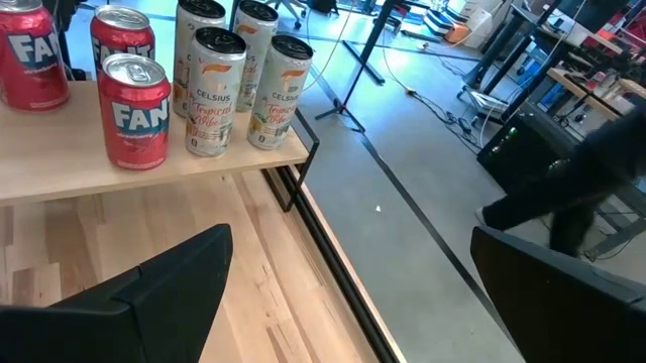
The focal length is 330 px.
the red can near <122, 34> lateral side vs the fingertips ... left
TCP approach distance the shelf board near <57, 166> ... 24.0 centimetres
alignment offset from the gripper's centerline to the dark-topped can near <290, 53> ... 5.8 centimetres to the left, then 6.2 centimetres up
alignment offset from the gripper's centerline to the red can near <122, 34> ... 24.1 centimetres to the left, then 8.3 centimetres up
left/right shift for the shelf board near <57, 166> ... 30.8 centimetres to the left
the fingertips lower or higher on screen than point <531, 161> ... lower
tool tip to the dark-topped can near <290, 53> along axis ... 32.5 centimetres
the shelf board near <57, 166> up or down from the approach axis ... down
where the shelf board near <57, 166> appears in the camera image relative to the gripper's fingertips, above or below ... above
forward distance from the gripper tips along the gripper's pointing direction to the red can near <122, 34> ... 29.9 centimetres
